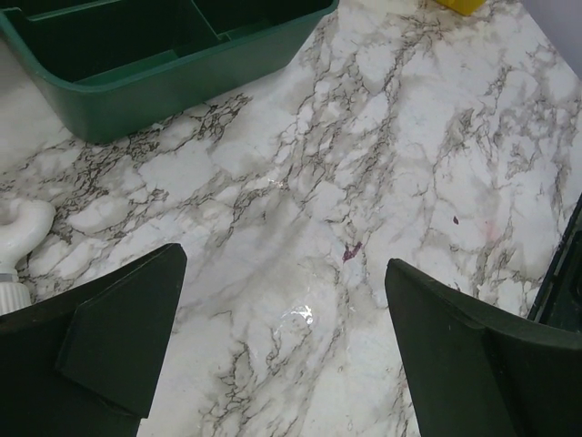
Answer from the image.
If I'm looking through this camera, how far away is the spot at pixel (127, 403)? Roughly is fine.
10 centimetres
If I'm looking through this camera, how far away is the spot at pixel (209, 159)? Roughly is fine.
30 centimetres
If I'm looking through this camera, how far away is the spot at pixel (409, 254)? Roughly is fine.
36 centimetres
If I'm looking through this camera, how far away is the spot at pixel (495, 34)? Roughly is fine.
54 centimetres
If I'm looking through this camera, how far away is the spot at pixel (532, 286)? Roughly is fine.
42 centimetres
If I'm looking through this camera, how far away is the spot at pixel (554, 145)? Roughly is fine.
52 centimetres
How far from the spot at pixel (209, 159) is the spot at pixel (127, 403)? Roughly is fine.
22 centimetres
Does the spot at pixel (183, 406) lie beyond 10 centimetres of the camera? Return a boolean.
True
